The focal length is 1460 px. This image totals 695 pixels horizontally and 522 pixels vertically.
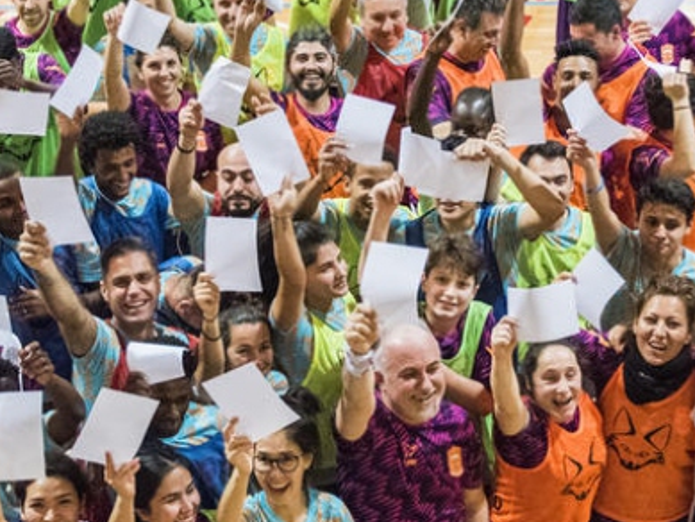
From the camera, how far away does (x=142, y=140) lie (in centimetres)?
616

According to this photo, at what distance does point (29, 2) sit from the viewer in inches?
278

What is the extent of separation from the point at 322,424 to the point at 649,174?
1985 mm

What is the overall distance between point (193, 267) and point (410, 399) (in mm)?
1281

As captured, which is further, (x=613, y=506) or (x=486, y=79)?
(x=486, y=79)

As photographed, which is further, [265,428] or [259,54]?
[259,54]

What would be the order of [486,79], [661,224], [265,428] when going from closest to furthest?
[265,428] → [661,224] → [486,79]

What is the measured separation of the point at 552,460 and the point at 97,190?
2.22 m

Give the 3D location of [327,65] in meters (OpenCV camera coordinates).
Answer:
(-0.09, -0.86, 6.37)

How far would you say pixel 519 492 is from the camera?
4904mm

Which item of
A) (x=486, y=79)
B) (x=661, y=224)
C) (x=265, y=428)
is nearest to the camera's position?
(x=265, y=428)

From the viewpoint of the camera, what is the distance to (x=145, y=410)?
4.27m

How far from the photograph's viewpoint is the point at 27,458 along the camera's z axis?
13.8ft

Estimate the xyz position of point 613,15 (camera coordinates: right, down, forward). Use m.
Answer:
(1.22, -1.13, 6.67)

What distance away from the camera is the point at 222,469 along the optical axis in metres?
4.91

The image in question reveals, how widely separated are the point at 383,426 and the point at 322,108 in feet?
6.76

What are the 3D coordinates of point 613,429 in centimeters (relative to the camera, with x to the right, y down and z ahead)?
(91, 58, 499)

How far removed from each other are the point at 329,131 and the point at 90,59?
106 centimetres

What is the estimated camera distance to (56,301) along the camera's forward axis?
493cm

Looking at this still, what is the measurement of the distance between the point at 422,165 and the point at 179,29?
2.15m

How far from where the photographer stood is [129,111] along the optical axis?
6.53 m

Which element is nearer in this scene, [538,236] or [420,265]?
[420,265]

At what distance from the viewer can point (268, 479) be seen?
14.8 feet
